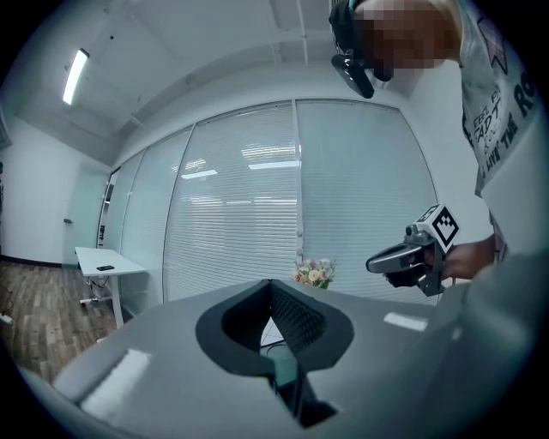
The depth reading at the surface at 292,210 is 78 centimetres.
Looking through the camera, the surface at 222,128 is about 109 centimetres away.
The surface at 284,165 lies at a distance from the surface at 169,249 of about 115 centimetres.
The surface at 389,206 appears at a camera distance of 66 centimetres.
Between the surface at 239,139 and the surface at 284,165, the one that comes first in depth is the surface at 284,165.
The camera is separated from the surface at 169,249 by 93 centimetres.
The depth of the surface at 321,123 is 88 centimetres.
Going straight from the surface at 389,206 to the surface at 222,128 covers 154 centimetres.
